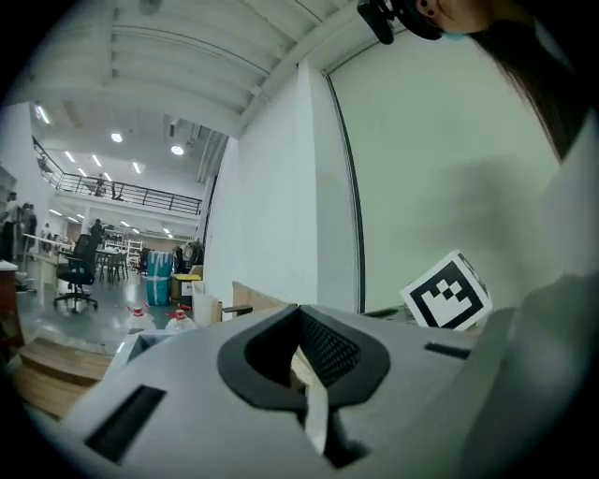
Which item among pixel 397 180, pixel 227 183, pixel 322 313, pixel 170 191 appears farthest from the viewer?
pixel 170 191

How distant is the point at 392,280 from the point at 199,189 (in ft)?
22.866

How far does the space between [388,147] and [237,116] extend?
1874 millimetres

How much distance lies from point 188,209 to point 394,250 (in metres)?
6.627

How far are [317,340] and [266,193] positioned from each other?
26.85 inches

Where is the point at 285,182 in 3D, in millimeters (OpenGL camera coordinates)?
(-51, 222, -555)

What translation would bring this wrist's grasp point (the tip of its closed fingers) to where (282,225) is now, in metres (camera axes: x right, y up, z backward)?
(-0.068, 0.094, -0.408)

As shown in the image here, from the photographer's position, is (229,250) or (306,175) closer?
(306,175)

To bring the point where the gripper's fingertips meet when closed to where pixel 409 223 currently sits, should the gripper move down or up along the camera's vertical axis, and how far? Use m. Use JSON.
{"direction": "up", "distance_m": 0.099}

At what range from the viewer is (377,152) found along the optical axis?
1.621ft

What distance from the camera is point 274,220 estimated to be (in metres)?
0.566

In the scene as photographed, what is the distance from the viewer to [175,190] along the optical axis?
4482mm

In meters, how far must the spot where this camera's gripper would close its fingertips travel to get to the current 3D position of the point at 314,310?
0.015

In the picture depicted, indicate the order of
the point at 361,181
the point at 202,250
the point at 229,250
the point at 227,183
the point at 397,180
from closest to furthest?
the point at 397,180 < the point at 361,181 < the point at 229,250 < the point at 227,183 < the point at 202,250

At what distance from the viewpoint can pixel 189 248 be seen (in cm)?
381.6

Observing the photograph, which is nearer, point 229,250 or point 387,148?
point 387,148

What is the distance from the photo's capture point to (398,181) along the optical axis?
431 millimetres

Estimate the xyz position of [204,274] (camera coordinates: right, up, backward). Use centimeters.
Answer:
(-144.4, -58.2, -190.5)

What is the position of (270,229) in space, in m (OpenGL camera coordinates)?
(-0.119, 0.031, -0.584)

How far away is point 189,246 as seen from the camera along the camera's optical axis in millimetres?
3851

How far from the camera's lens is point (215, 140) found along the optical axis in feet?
11.916

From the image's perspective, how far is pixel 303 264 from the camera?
391 mm

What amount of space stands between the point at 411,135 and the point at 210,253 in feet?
7.010

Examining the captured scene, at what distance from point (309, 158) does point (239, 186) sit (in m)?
0.838

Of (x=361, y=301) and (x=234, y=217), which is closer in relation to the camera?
(x=361, y=301)

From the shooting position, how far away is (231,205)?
1.142 m

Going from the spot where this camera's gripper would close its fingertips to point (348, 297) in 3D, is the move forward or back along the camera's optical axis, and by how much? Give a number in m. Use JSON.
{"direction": "forward", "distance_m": 0.344}
